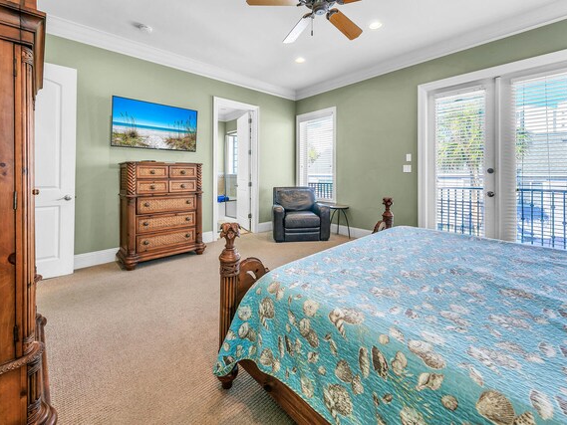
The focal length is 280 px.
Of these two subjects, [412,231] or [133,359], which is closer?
[133,359]

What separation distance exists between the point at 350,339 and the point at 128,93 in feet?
13.4

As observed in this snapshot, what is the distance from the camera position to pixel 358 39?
359cm

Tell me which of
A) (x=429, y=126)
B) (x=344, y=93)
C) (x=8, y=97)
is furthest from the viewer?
(x=344, y=93)

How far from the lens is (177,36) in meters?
3.50

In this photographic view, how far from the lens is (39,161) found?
9.31ft

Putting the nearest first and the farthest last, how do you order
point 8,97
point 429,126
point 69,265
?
1. point 8,97
2. point 69,265
3. point 429,126

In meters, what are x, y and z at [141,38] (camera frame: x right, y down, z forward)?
(-1.80, -2.22, 3.55)

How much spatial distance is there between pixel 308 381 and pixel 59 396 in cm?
132

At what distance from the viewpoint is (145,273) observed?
3168 millimetres

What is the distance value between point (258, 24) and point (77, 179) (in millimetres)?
2826

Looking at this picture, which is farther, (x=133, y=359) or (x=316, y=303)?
(x=133, y=359)

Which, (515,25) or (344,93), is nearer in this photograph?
(515,25)

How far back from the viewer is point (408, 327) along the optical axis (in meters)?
0.83

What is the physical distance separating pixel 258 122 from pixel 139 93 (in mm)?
2103

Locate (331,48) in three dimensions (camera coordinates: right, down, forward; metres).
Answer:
(0.65, -2.26, 3.84)

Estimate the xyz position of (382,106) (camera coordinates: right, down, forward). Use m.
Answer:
(1.57, -1.70, 4.47)

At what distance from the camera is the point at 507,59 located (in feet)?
10.7

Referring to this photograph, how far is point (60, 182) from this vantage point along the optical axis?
298 cm

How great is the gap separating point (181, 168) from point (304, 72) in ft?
8.80

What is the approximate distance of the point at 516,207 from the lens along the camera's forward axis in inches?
132

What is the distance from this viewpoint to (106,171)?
355cm

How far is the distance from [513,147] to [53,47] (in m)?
5.39
